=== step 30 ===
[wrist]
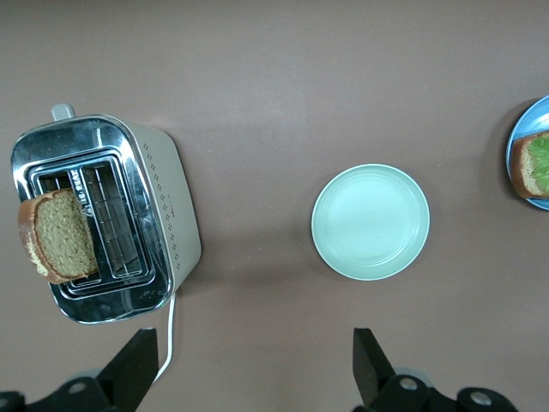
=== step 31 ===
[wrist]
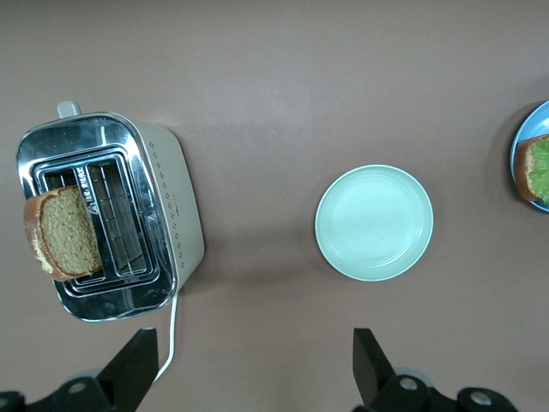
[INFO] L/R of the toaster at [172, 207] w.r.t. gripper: left
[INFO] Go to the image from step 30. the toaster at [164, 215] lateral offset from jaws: left by 13.2 cm
